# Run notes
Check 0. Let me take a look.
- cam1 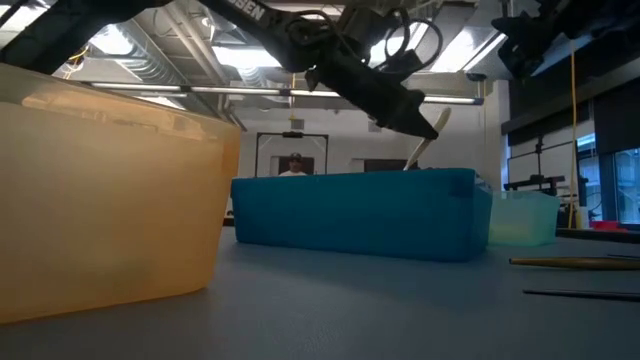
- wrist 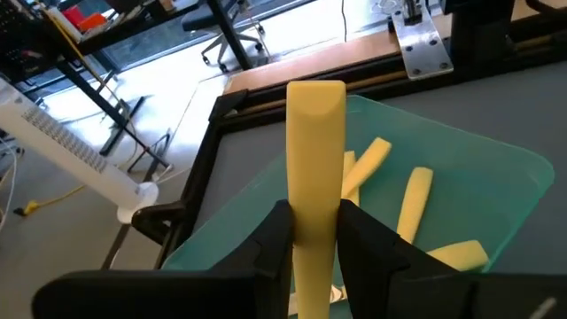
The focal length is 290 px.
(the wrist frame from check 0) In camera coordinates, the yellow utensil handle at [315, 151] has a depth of four inches.
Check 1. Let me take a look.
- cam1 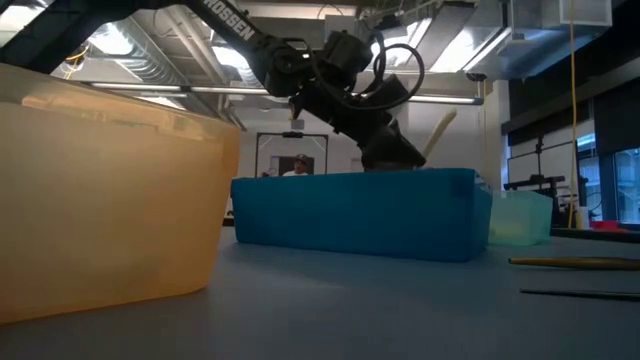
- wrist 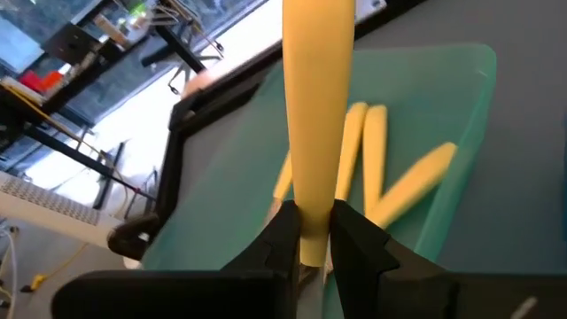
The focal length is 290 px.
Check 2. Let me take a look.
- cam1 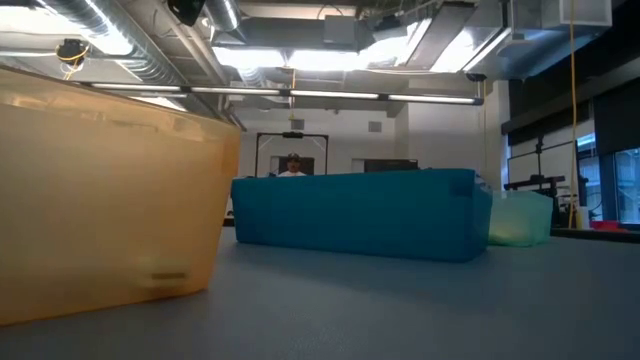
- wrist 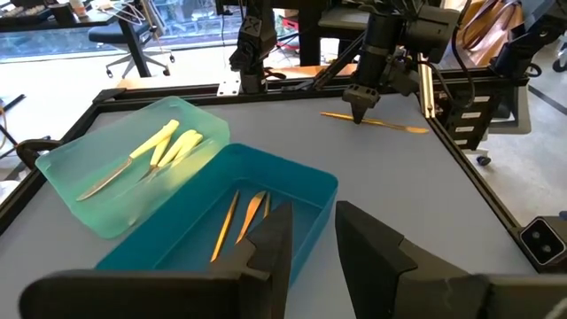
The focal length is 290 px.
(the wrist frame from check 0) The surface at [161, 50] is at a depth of one hundred twenty-eight inches.
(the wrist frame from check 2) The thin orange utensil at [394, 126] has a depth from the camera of twenty-two inches.
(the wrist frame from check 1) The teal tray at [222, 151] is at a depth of ten inches.
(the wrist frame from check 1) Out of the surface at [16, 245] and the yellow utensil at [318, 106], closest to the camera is the yellow utensil at [318, 106].
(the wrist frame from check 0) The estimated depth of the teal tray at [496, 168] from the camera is eight inches.
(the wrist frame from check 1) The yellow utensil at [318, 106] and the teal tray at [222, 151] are eight inches apart.
